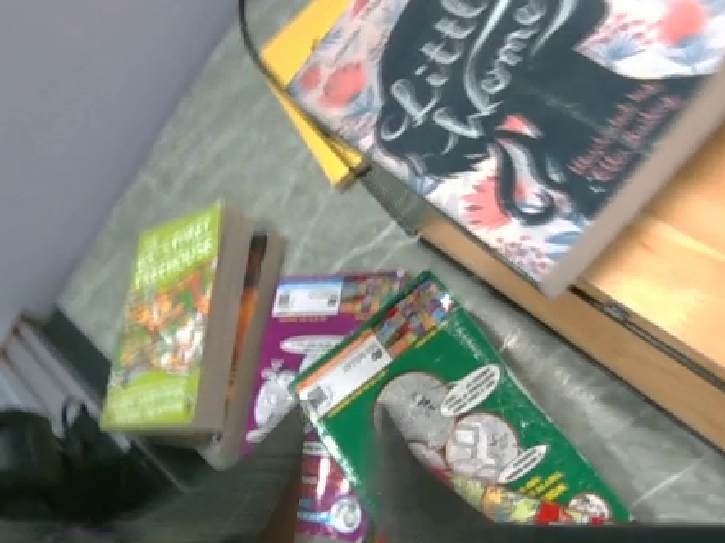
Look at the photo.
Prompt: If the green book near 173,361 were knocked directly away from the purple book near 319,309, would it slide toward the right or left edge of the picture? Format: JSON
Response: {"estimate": "left"}

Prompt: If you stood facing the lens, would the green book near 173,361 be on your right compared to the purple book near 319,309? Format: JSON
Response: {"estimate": "yes"}

